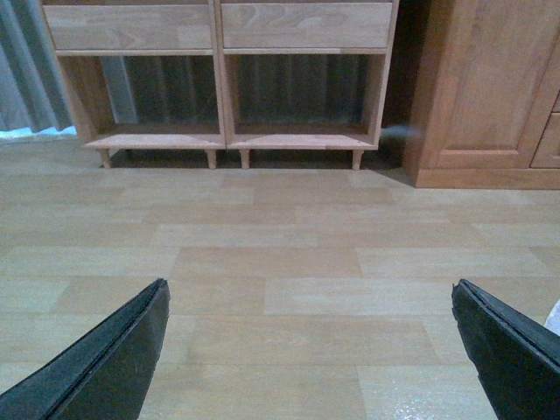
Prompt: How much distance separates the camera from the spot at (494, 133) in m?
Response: 1.21 meters

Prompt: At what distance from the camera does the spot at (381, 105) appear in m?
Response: 1.31 meters

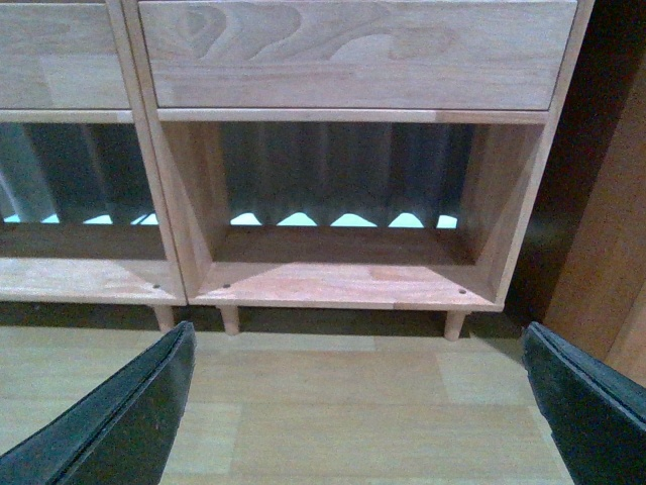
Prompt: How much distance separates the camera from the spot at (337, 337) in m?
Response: 0.83 meters

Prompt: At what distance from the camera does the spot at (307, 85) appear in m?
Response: 0.53 meters

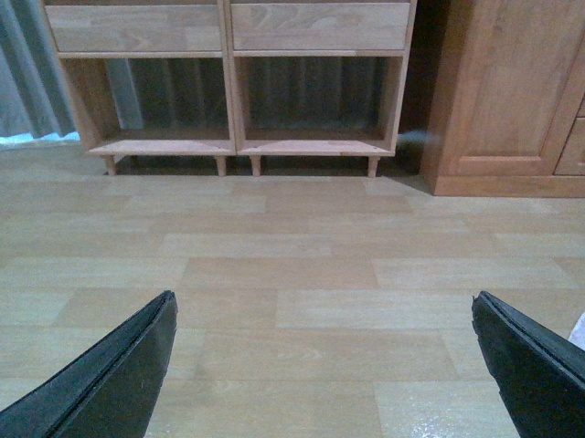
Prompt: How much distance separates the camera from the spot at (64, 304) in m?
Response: 0.83 meters

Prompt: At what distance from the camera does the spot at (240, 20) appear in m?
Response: 1.15 meters

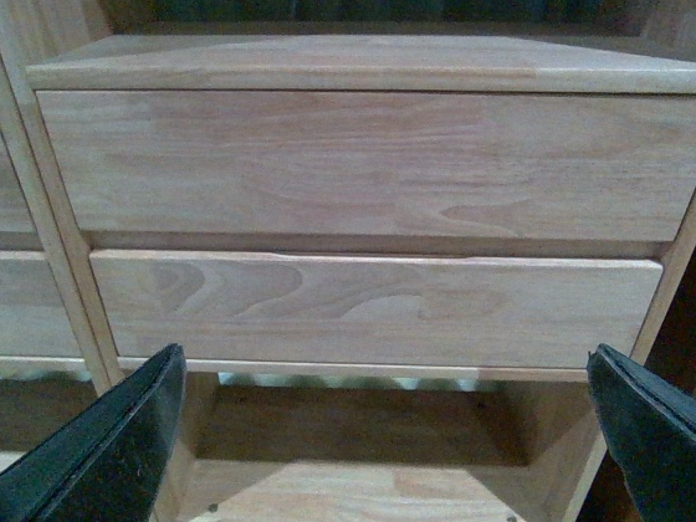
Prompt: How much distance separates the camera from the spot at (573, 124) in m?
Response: 0.38 meters

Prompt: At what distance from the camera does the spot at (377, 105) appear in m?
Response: 0.38 meters

